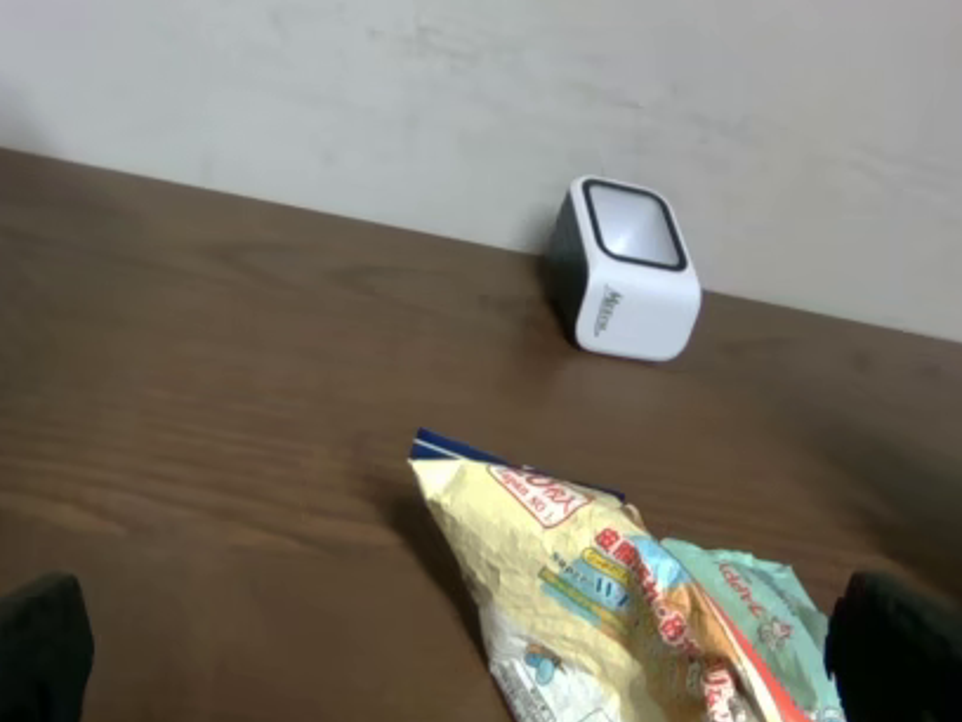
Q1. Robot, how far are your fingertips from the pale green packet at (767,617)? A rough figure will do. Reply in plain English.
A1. The distance separating the pale green packet at (767,617) from the fingertips is 205 millimeters.

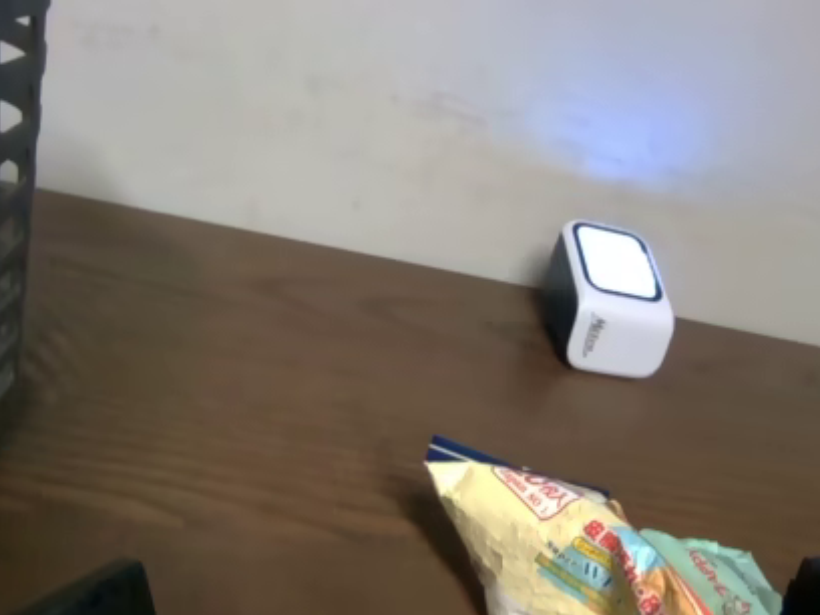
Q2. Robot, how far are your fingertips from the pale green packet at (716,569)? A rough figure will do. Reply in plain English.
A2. The distance separating the pale green packet at (716,569) from the fingertips is 224 millimeters.

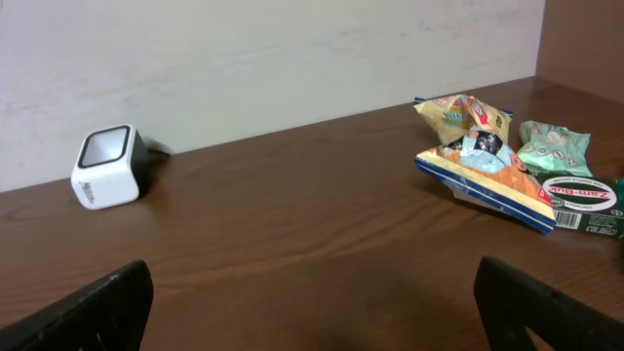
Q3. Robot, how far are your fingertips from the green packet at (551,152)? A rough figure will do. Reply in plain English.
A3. The distance separating the green packet at (551,152) from the fingertips is 388 millimeters.

